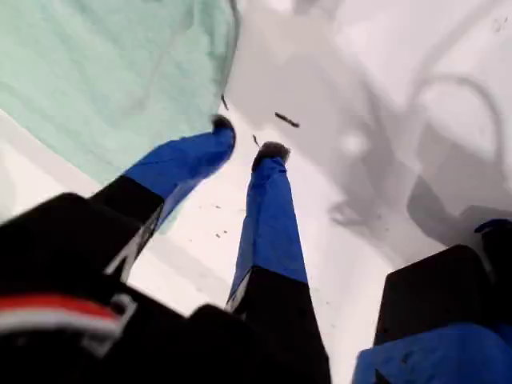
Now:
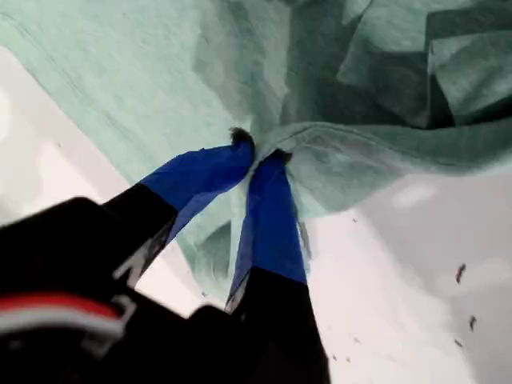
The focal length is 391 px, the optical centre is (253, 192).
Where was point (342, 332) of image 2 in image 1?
[206, 196]
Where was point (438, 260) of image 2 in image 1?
[201, 69]
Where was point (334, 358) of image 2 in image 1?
[218, 233]
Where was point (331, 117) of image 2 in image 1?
out of view
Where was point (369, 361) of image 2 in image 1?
[236, 219]
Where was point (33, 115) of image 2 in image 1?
out of view
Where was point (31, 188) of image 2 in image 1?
[15, 194]
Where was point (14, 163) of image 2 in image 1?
out of view
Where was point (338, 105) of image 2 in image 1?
out of view
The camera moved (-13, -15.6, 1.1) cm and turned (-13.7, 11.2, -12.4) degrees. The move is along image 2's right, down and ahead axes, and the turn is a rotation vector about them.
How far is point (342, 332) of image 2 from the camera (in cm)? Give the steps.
In image 1: (206, 196)
Lens distortion: small
Without the rotation = (206, 196) rotated by (13.7, -11.2, 12.4) degrees = (134, 79)
Shift in y = 79 - 332 = -253 px
Pixels from centre = 79 - 192 = -113 px
Depth = (focal length × move down - pixels from centre × move ahead) / shift = (391 × (-15.6) - (-113) × 1.1) / (-253) = (-6099.6 - (-124.3)) / (-253) = -5975.3 / (-253) = 23.6 cm
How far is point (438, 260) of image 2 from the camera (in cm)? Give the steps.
In image 1: (201, 69)
Lens distortion: small
Without the rotation = (201, 69) rotated by (13.7, -11.2, 12.4) degrees = (153, -72)
Shift in y = -72 - 260 = -332 px
Pixels from centre = -72 - 192 = -264 px
Depth = (focal length × move down - pixels from centre × move ahead) / shift = (391 × (-15.6) - (-264) × 1.1) / (-332) = (-6099.6 - (-290.4)) / (-332) = -5809.2 / (-332) = 17.5 cm
